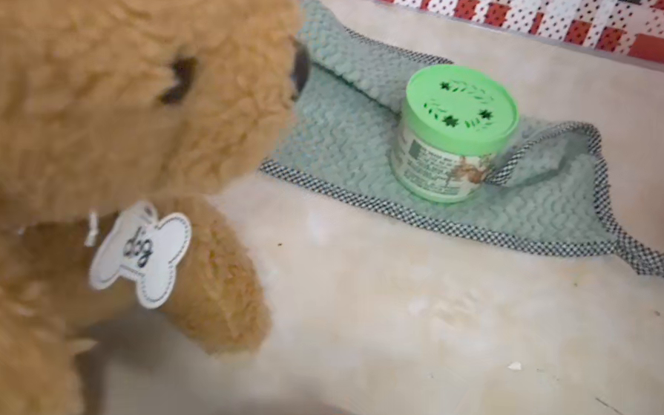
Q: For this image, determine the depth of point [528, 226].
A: 13 inches
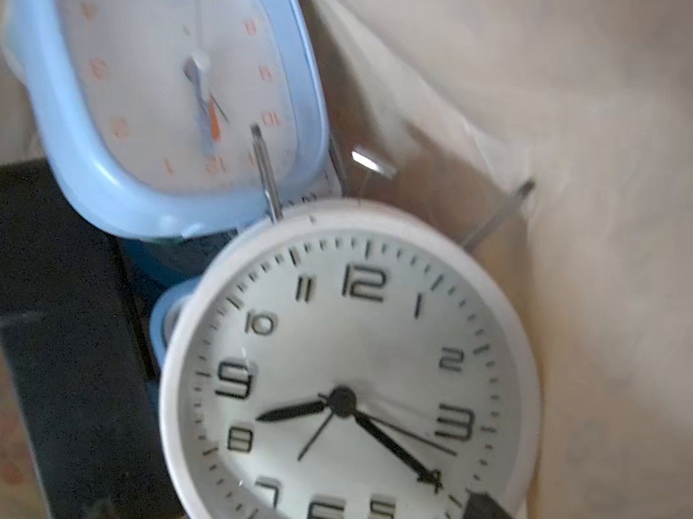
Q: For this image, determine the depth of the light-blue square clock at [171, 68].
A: 5 inches
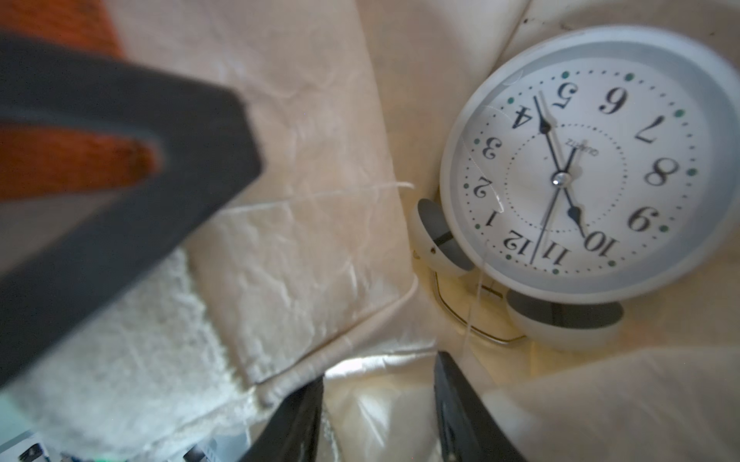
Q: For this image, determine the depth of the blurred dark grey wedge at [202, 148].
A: 2 inches
